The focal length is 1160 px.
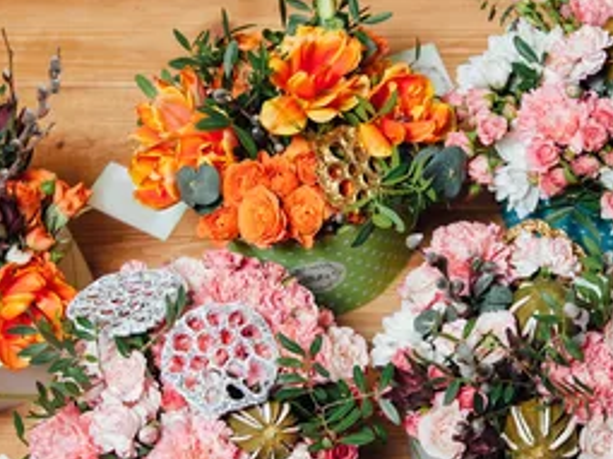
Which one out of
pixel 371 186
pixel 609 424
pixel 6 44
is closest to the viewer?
pixel 609 424

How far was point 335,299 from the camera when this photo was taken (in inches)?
49.4

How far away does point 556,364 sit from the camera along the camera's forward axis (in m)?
0.97

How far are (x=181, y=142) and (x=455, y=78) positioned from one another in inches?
15.3

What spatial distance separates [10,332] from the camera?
1109 mm

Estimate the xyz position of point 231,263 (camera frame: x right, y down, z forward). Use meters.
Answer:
(-0.07, 0.03, 1.09)

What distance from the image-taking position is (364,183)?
1164mm

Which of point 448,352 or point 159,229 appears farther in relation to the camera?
point 159,229

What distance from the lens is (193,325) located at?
1.01 metres

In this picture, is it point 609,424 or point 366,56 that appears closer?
point 609,424

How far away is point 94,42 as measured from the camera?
149cm

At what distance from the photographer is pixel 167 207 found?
1276 mm

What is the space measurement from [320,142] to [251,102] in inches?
3.1

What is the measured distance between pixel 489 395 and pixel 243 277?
25 centimetres

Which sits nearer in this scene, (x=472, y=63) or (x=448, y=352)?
(x=448, y=352)

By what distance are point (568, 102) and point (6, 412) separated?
67cm

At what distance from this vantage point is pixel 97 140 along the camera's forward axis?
1.42 metres

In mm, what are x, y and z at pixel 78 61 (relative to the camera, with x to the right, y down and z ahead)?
(-282, -209, 1477)

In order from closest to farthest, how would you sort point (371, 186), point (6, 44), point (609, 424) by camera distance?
1. point (609, 424)
2. point (371, 186)
3. point (6, 44)

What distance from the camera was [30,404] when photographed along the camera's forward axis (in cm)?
124

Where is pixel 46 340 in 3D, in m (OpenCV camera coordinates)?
(-0.23, 0.10, 1.06)

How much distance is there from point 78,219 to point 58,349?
13.3 inches

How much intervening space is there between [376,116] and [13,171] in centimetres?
36
